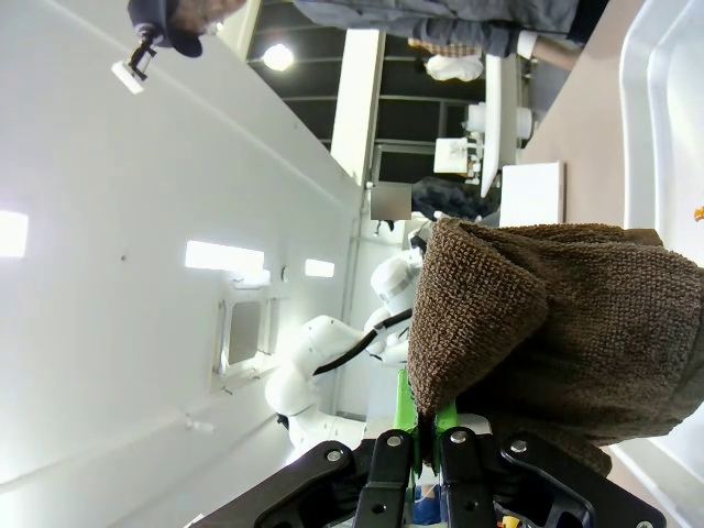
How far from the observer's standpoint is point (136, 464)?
1963mm

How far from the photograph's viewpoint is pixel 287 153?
364.0 centimetres

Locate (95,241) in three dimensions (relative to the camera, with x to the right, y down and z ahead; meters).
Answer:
(-1.214, -0.168, 1.681)

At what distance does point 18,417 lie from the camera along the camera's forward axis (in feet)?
4.025

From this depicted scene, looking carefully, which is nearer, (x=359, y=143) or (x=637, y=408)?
(x=637, y=408)

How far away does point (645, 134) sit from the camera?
26.3cm

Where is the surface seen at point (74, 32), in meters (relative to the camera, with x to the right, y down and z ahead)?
(-1.230, -1.103, 1.267)

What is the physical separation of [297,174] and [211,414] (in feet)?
7.835

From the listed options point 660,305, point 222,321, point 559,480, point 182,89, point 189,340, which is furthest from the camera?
point 222,321

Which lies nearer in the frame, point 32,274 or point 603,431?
point 603,431

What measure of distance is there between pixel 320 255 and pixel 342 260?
2.928 ft

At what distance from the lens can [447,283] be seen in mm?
111

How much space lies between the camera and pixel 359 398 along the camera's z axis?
572.2cm

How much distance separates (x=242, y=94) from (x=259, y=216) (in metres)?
1.010

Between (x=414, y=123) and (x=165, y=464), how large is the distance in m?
5.568

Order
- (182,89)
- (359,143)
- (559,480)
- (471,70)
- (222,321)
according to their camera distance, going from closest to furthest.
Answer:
(559,480), (182,89), (222,321), (471,70), (359,143)

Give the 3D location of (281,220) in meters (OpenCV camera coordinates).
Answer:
(-0.602, -0.515, 3.668)

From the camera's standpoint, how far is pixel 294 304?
4119 mm

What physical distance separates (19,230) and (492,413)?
5.882ft

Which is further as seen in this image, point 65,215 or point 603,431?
point 65,215

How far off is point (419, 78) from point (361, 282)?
3293 millimetres

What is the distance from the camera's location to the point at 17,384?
1.240 metres

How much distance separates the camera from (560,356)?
11.5cm
